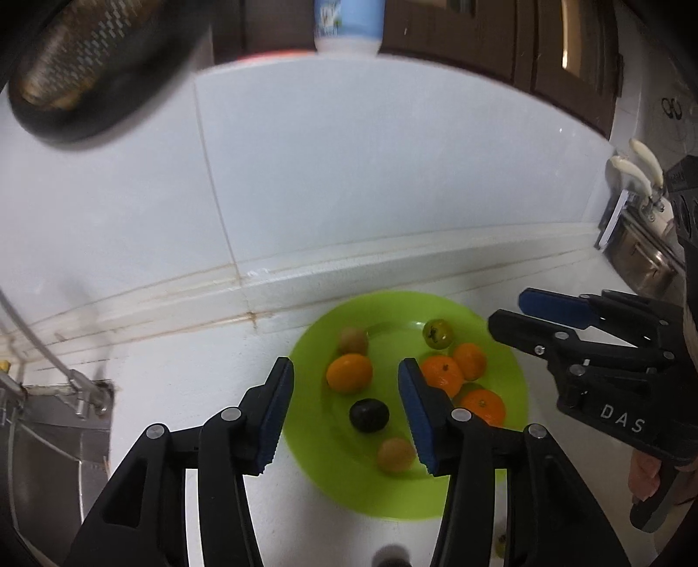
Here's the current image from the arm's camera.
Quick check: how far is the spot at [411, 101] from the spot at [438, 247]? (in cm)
16.8 cm
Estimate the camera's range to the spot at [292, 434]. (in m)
0.177 m
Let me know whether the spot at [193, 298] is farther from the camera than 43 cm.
nope
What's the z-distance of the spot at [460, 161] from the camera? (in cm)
23.1 cm
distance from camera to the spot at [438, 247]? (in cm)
29.6 cm
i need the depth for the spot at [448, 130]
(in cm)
20.4 cm
